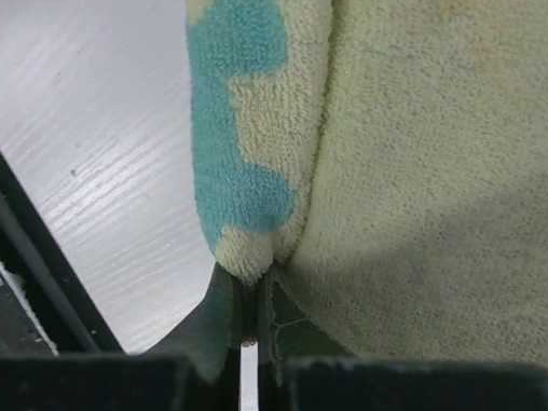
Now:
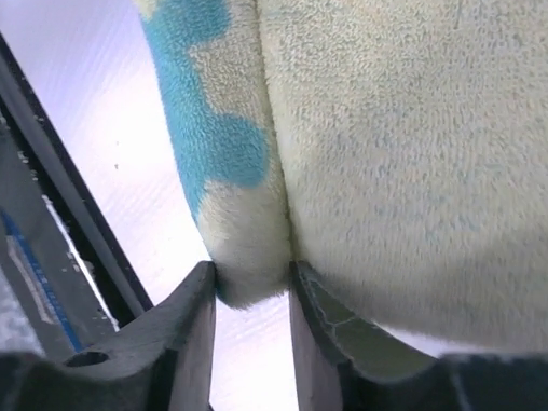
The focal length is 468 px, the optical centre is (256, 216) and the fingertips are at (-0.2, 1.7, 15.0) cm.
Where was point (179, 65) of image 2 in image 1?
[214, 95]
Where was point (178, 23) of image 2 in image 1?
[223, 43]
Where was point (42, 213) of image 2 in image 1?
out of view
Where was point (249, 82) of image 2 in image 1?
[292, 140]
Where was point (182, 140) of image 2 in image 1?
[204, 175]
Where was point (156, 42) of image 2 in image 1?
[195, 57]
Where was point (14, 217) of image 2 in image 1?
out of view
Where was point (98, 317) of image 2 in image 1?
[29, 339]
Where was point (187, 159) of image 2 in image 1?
[205, 197]
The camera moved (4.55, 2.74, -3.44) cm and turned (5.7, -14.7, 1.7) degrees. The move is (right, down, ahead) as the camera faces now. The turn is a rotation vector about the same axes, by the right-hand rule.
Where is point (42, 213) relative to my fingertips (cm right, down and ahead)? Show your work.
Match in image 1: out of view, so can't triangulate
Estimated depth ≈ 29.3 cm
Right of the camera = (x - centre x) · depth / focal length = (42 - 256) · 29.3 / 468 = -13.4 cm
Down from the camera = (y - centre y) · depth / focal length = (213 - 216) · 29.3 / 468 = -0.2 cm
Offset = (right, down, depth) - fingertips = (-13.4, -0.2, 29.3) - (-0.2, 1.7, 15.0) = (-13.2, -1.9, 14.3) cm
Is that point where the fingertips would close? no
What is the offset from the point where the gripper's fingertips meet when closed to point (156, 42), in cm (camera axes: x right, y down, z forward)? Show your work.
Match in image 1: (195, 57)
Lens distortion: small
Corrected for the turn = (195, 57) rotated by (-5.7, 14.7, -1.7) degrees = (312, 108)
Shift in x = 312 - 156 = 156 px
Pixels from centre = 312 - 256 = 56 px
Depth = (focal length · move right - pixels from centre · move ahead) / shift = (468 · 4.55 - 56 · (-3.44)) / 156 = (2129.4 - (-192.64)) / 156 = 2322.04 / 156 = 14.9 cm
Right of the camera = (x - centre x) · depth / focal length = (156 - 256) · 14.9 / 468 = -3.2 cm
Down from the camera = (y - centre y) · depth / focal length = (42 - 216) · 14.9 / 468 = -5.5 cm
Offset = (right, down, depth) - fingertips = (-3.2, -5.5, 14.9) - (-0.2, 1.7, 15.0) = (-3.0, -7.2, -0.1) cm
Is that point where the fingertips would close? no
